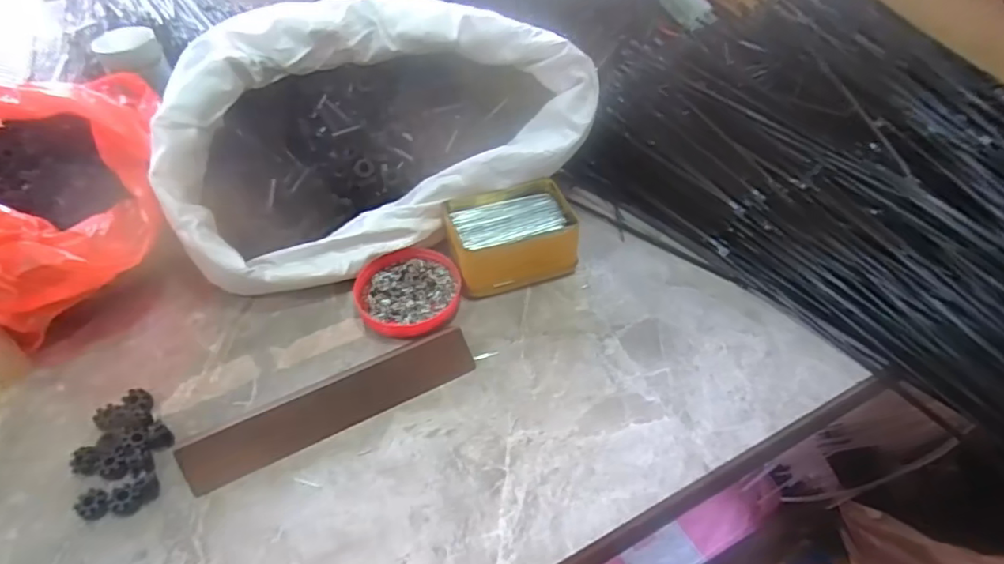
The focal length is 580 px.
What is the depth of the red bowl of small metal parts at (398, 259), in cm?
51.3
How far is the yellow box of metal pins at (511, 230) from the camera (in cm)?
53.7
